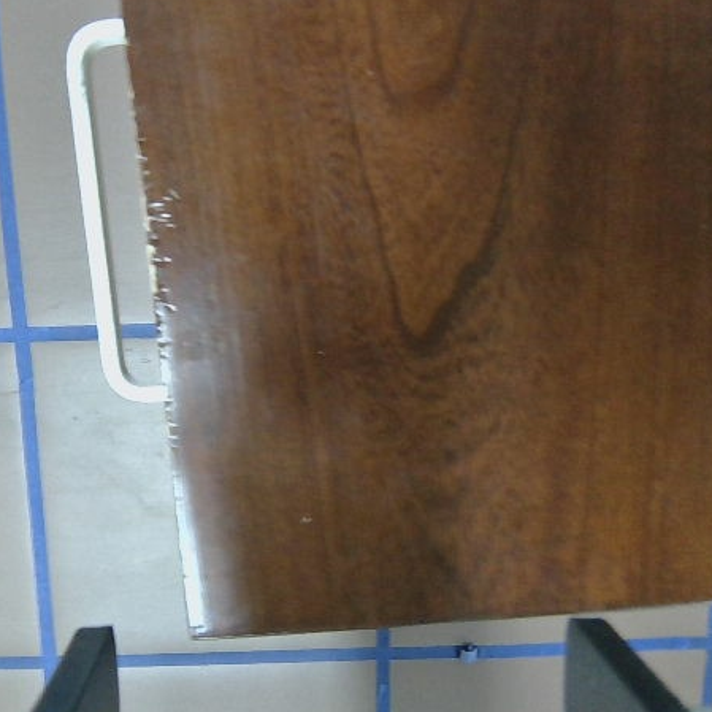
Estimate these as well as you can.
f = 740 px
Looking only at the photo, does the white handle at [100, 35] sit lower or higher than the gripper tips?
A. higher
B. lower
A
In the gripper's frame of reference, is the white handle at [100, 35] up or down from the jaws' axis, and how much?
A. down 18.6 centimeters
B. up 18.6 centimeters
B
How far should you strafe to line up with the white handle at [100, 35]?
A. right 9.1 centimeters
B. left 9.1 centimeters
B
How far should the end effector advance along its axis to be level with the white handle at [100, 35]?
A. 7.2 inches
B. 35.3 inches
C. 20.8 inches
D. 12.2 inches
A
